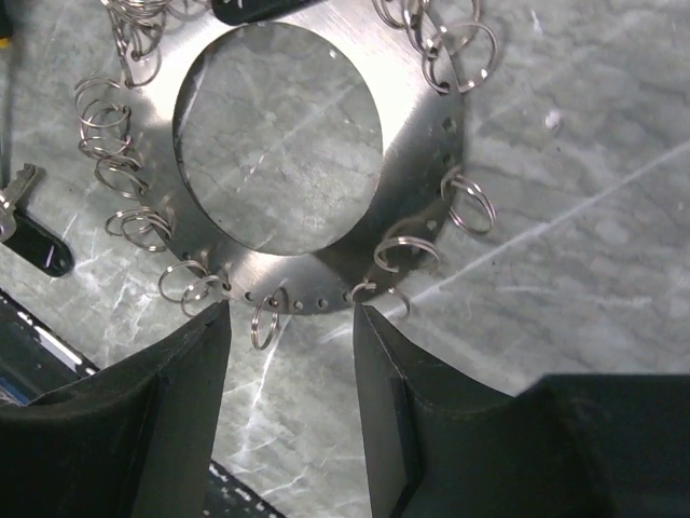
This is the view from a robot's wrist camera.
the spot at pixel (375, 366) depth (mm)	99
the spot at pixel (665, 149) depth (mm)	144
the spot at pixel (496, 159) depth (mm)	158
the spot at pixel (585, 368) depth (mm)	173
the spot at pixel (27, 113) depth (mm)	209
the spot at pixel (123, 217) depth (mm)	211
